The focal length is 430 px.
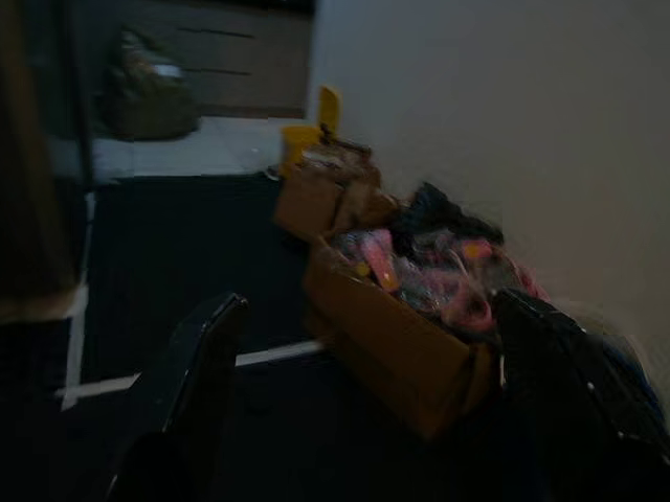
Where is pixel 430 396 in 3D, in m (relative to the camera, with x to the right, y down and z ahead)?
(0.187, 0.307, 0.880)

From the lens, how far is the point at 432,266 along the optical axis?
0.970m

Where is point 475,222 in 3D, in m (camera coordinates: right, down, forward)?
(0.351, -0.066, 1.108)

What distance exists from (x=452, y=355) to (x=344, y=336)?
29.4 centimetres

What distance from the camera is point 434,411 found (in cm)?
89.1

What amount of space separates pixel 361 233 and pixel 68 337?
769 mm

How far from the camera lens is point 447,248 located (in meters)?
0.986

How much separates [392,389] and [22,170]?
0.992m

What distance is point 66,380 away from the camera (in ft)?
3.119

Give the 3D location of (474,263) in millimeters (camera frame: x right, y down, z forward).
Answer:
(298, 34, 949)

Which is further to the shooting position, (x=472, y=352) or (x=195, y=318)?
(x=472, y=352)

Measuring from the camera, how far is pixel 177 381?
2.81 inches

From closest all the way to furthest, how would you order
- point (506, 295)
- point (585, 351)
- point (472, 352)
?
1. point (585, 351)
2. point (506, 295)
3. point (472, 352)

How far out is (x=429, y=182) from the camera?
4.288 ft

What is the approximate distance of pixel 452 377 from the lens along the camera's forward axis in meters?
0.834

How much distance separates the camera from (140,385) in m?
0.073

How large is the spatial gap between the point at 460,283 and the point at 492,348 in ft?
0.499

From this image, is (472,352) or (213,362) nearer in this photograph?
(213,362)

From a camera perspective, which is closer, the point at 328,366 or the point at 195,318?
the point at 195,318

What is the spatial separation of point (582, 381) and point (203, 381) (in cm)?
6.6

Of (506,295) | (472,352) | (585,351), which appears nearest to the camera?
(585,351)

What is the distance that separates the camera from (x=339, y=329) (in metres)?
1.039

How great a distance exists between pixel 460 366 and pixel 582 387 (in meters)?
0.796
